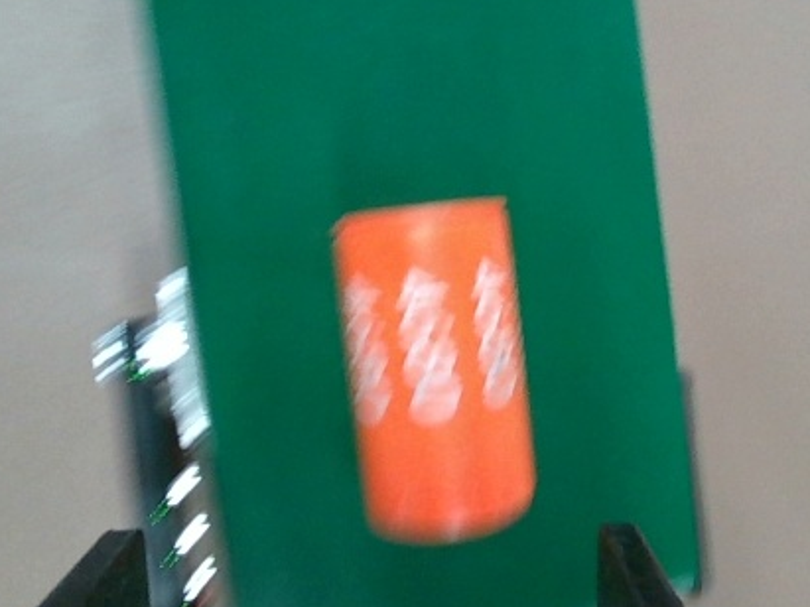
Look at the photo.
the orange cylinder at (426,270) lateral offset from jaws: Right by 1.0 centimeters
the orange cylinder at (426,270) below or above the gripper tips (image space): Above
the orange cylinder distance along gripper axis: 2.4 centimeters
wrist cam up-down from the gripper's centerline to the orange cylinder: Up by 5.7 centimeters
